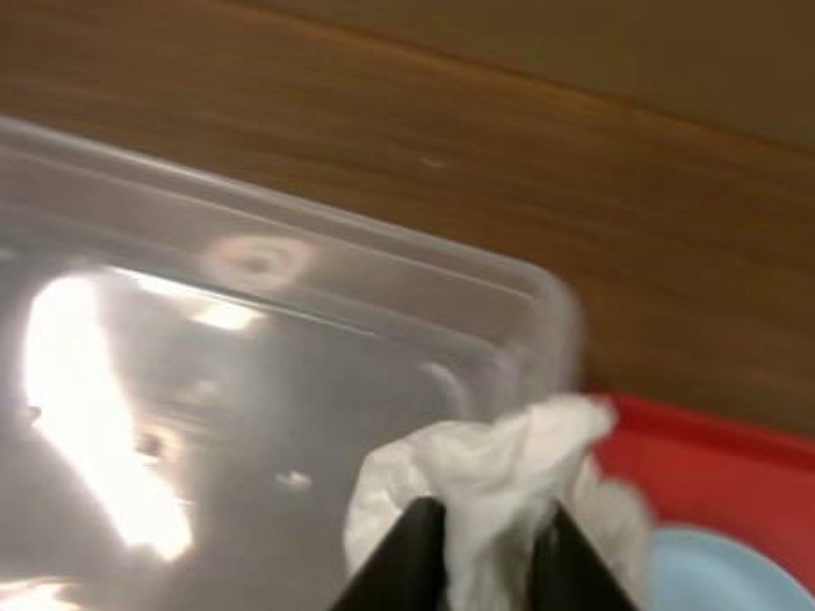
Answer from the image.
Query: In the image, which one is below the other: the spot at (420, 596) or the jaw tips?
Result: The spot at (420, 596).
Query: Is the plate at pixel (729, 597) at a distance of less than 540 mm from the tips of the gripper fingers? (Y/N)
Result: Y.
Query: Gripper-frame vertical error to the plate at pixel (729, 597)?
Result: 174 mm down.
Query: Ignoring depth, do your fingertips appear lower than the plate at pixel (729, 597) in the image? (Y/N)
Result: N.
